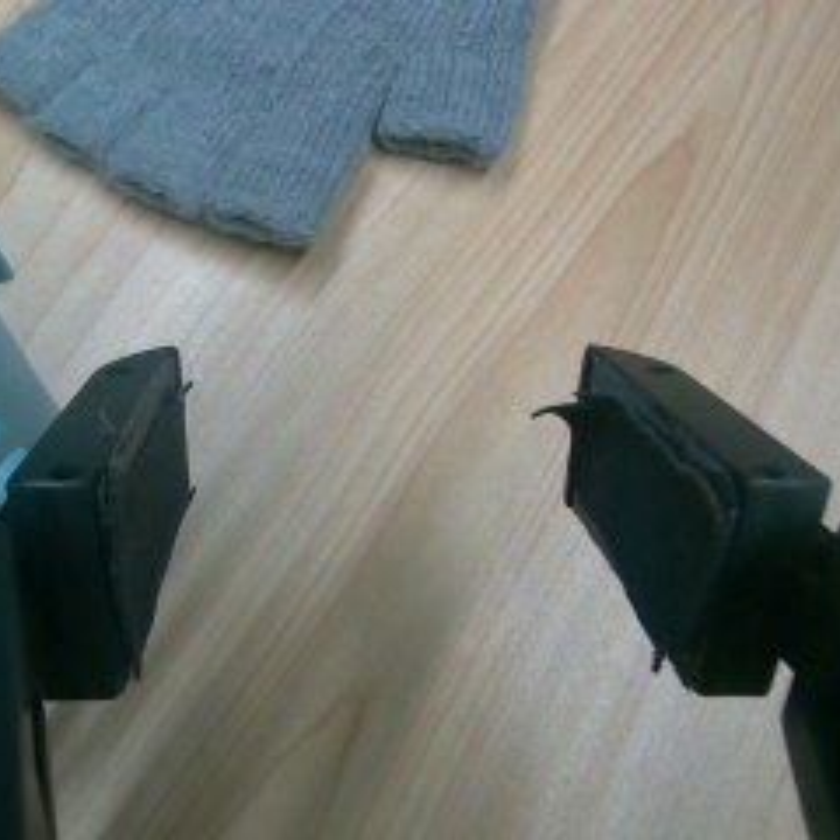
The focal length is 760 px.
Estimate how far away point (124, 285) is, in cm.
15.8
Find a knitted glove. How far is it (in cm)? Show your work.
Location: (222, 99)
Opposite edges: (33, 124), (509, 124)
Size in pixels = 509 - 33 = 476 px
True size ≈ 10.4 cm
Depth = focal length · true size / size in pixels = 760 · 10.4 / 476 = 16.6 cm
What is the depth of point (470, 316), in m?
0.157
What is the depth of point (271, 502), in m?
0.141
